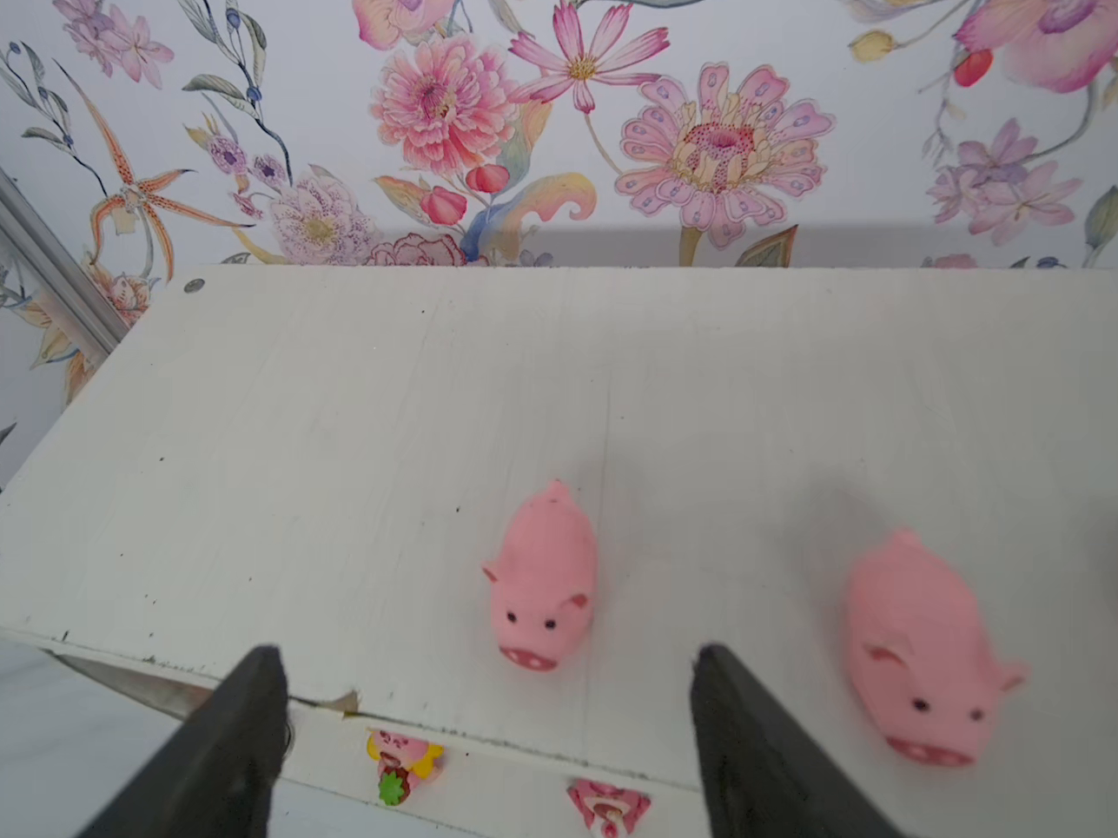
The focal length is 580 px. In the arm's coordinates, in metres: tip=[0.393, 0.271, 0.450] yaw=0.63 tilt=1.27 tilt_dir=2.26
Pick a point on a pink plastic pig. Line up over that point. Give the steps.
Pink plastic pig: pixel (930, 679)
Going straight down, the gripper lands at: (536, 793)
Error right in the image ≈ 0.097 m
Error up in the image ≈ 0.012 m
Image right, in the arm's axes = (cos(yaw), sin(yaw)) = (cos(0.63), sin(0.63)) = (0.808, 0.589)
Image up, in the arm's axes = (-sin(yaw), cos(yaw)) = (-0.589, 0.808)
Move = error right × image right + error up × image up = 0.097 × (0.808, 0.589) + 0.012 × (-0.589, 0.808) = (0.071, 0.067) m
Target = tip + move = (0.393, 0.271) + (0.071, 0.067) = (0.464, 0.338) m
Length of the move = √(0.071² + 0.067²) = 0.098 m
Already lined up (within 0.02 m)? 0.098 ≥ 0.02, so no
